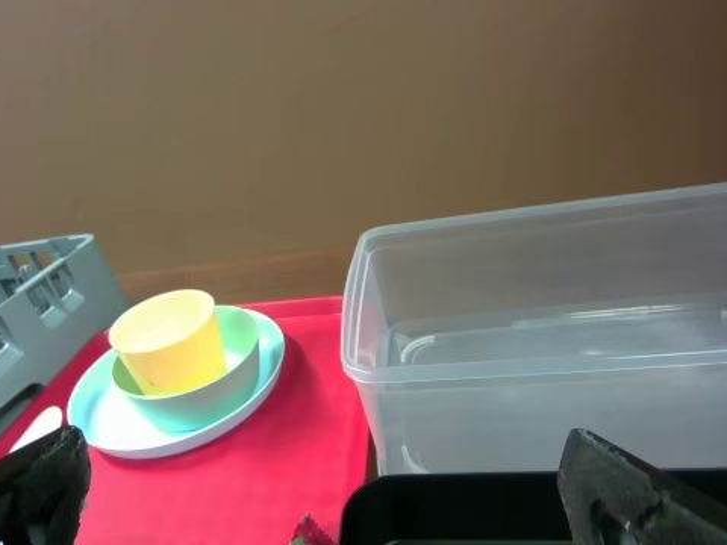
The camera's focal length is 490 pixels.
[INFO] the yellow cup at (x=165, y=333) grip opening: 6.7 cm
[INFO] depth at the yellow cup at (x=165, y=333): 34.0 cm
